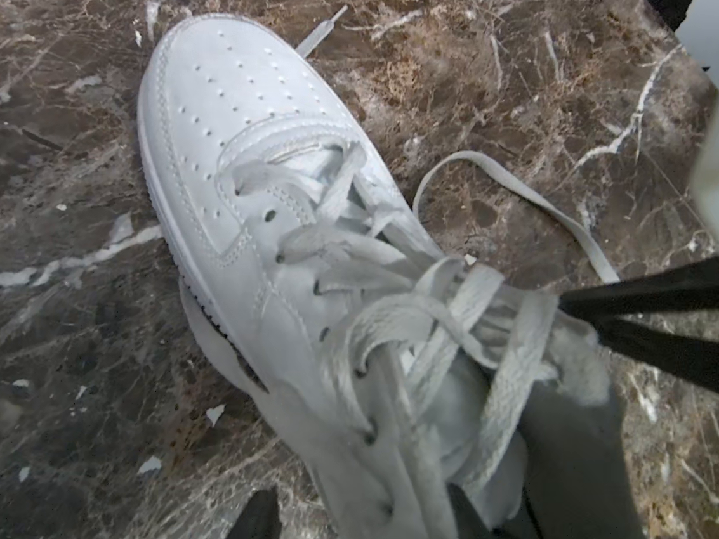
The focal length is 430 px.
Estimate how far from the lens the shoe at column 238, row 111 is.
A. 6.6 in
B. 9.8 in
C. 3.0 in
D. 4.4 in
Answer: A. 6.6 in
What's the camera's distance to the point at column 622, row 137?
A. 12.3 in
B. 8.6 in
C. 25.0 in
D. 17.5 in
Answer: A. 12.3 in
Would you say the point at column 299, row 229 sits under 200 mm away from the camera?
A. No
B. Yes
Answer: B. Yes
